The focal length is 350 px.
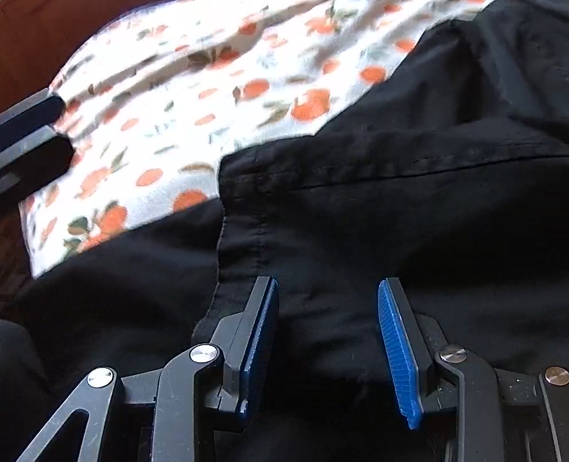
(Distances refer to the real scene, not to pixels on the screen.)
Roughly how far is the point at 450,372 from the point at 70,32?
0.994 meters

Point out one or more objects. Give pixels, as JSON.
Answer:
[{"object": "black garment", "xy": [502, 173]}]

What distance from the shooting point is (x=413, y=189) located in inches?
5.30

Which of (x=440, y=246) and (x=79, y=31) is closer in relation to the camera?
(x=440, y=246)

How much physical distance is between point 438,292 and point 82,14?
97.3 centimetres

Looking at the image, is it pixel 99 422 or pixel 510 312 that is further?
pixel 510 312

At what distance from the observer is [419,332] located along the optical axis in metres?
0.089

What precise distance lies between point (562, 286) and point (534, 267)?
1.7 cm

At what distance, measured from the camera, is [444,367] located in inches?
2.95

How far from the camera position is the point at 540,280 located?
0.122 metres

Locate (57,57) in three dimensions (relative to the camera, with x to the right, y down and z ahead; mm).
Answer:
(-599, -417, 688)

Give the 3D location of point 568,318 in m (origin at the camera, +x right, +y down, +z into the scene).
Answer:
(0.116, 0.041, 0.110)

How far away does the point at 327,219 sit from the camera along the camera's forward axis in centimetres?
14.4

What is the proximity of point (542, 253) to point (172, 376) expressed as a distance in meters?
0.146

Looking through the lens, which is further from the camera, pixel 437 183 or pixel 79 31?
pixel 79 31

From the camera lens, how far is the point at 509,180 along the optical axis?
0.122 meters

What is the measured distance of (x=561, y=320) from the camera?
0.111m

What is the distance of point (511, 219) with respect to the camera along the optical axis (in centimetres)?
12.2
